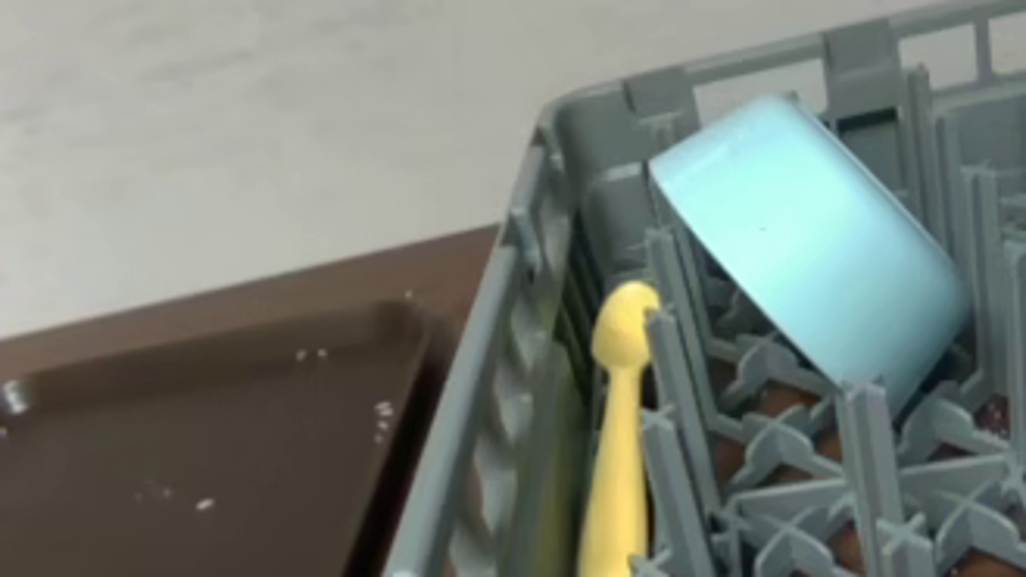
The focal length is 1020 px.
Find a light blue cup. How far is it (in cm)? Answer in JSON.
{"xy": [796, 219], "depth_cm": 30.2}
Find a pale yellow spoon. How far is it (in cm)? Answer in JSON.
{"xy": [615, 503], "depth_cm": 33.6}
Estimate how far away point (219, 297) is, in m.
0.649
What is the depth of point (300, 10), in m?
0.568
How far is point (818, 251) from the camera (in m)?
0.299
